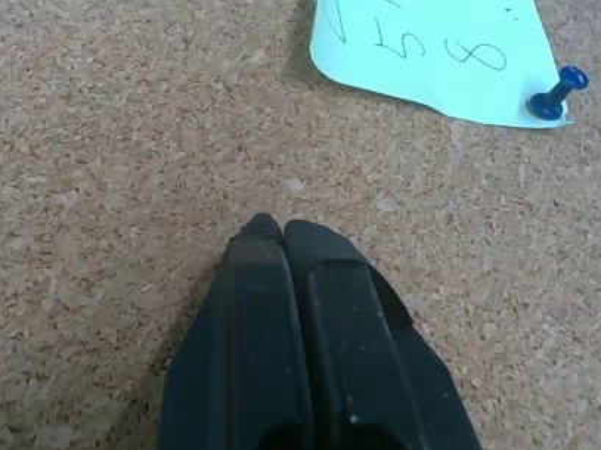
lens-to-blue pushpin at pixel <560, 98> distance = 14.5 centimetres
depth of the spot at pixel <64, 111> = 11.1 centimetres
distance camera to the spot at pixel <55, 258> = 9.5 centimetres
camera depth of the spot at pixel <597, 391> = 11.5 centimetres
